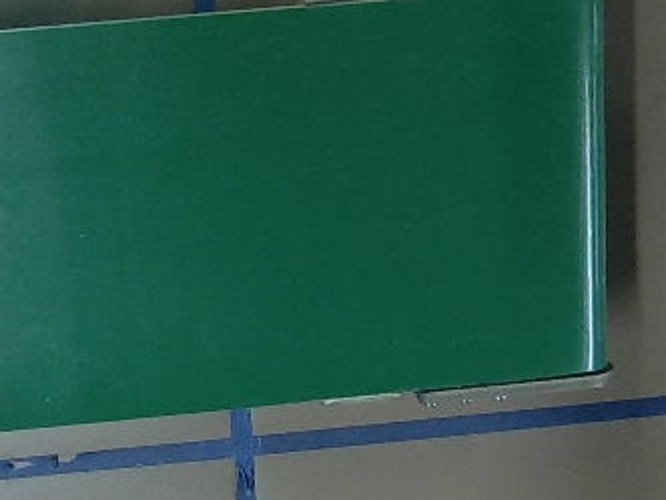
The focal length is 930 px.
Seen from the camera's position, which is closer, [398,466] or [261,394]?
[261,394]

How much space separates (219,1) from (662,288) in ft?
0.801

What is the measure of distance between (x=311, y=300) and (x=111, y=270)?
78 millimetres

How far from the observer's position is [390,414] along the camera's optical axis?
446 millimetres

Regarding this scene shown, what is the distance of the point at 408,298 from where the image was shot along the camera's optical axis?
36.5 centimetres

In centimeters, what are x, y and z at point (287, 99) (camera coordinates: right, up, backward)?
(-1.7, 5.5, -35.0)

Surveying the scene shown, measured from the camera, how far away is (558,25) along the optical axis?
0.355 metres

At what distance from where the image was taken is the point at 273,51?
1.136ft

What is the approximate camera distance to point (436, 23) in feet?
1.149

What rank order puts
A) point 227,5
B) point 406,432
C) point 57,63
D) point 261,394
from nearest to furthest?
point 57,63 < point 261,394 < point 227,5 < point 406,432

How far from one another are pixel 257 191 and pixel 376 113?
0.173 feet

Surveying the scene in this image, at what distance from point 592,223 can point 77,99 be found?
20.1 cm

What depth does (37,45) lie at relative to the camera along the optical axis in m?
0.337

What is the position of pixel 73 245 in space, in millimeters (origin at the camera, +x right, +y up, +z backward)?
(-98, 2, -350)

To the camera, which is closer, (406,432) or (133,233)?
(133,233)

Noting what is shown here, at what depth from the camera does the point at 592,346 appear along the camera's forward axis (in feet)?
1.236

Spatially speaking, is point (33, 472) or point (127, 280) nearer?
point (127, 280)

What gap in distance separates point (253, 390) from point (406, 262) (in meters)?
0.078

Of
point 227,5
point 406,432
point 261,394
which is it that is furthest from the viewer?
point 406,432

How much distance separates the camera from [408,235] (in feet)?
1.189

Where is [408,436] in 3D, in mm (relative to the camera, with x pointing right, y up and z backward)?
(37, -91, -450)

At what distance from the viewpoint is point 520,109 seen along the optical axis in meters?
0.359

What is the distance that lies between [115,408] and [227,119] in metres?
0.120
